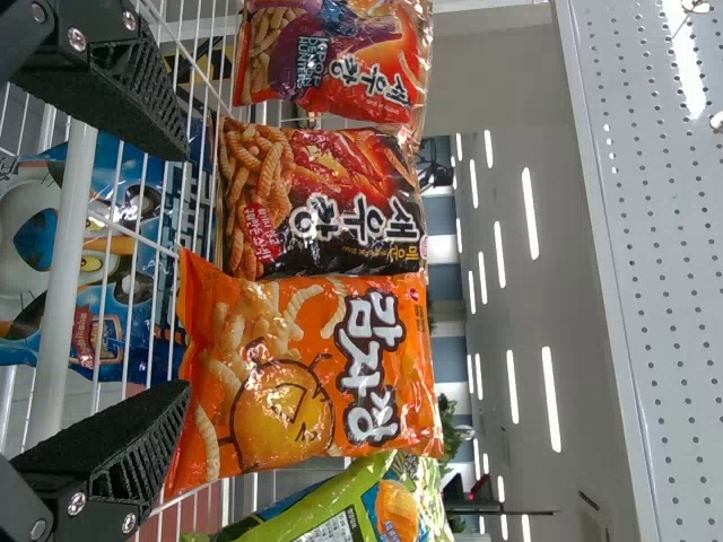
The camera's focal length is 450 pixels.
Q: Which is more close to camera, the surface at (x=628, y=103) or the surface at (x=226, y=356)?
A: surface at (x=226, y=356)
Q: Of the surface at (x=255, y=154) and the surface at (x=699, y=94), which lies nearer to the camera?
A: surface at (x=255, y=154)
Q: How far into the scene is the Saewookkang near (x=339, y=62), counting from the camera? Give it in millimetres. Just the number.
A: 439
Q: From where this photo was taken, how far away is the surface at (x=349, y=289)? Give it in millimetres. Just the number.
A: 361
Q: distance the surface at (x=645, y=491) and the Saewookkang near (x=339, y=62)
Give it in millimetres. Just the number.
A: 478
